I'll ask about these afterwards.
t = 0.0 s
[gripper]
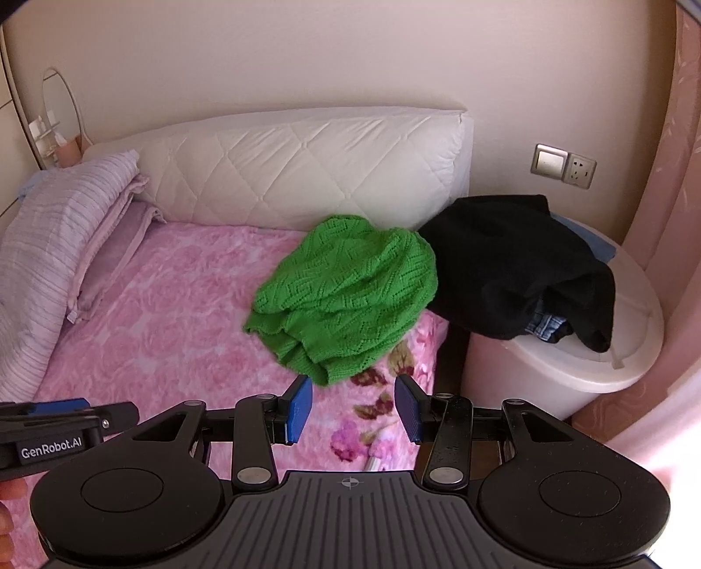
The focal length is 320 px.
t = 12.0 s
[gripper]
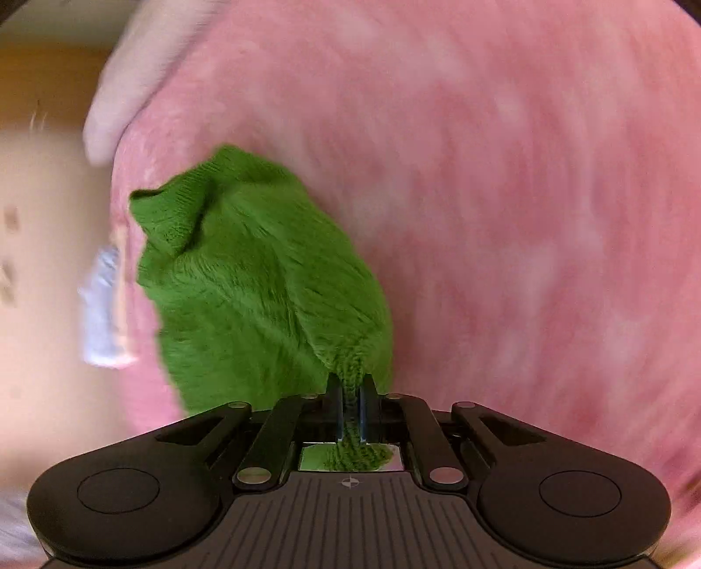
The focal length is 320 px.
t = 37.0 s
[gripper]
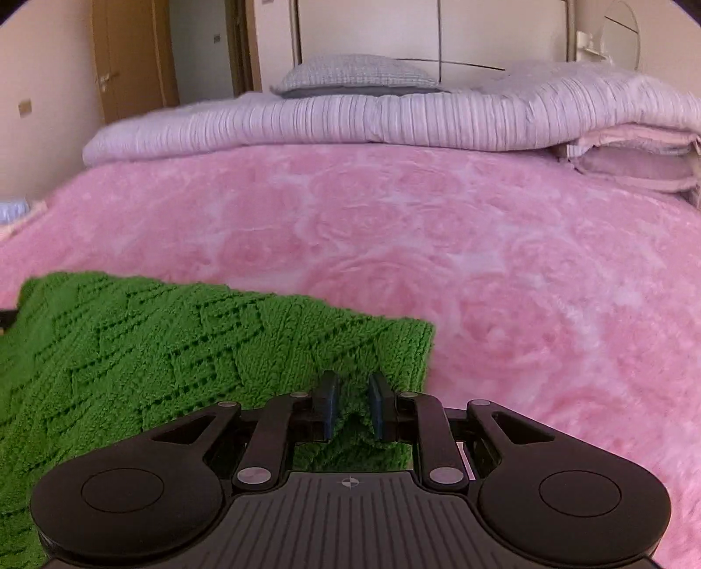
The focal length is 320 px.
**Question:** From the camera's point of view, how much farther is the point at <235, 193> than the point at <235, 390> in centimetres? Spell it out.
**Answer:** Thirty-two centimetres

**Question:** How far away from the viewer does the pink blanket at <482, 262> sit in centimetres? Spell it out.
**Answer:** Twenty-six centimetres

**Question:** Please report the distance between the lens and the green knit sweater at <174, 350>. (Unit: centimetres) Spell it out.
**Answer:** Fourteen centimetres

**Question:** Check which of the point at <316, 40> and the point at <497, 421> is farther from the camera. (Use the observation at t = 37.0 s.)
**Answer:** The point at <316, 40>

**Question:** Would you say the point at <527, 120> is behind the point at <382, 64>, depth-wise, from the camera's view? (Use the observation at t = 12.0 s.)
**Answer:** No

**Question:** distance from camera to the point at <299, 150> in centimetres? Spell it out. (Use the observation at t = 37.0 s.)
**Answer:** Sixty centimetres

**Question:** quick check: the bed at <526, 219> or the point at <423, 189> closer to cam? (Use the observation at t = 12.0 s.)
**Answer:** The bed at <526, 219>

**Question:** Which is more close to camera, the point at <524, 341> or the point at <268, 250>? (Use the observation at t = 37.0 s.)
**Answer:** The point at <524, 341>

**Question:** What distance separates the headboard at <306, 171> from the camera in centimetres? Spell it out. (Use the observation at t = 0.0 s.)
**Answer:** Sixty-nine centimetres

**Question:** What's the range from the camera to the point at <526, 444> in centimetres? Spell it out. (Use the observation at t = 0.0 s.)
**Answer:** Seven centimetres

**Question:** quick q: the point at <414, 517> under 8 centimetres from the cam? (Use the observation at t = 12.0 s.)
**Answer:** Yes

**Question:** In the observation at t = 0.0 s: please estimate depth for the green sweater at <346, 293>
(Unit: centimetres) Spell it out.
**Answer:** Fifty-nine centimetres

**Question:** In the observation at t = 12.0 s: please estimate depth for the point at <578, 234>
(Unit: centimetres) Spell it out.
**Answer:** Fourteen centimetres

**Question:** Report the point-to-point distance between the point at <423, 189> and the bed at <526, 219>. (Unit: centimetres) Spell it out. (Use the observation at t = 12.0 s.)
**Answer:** Seven centimetres

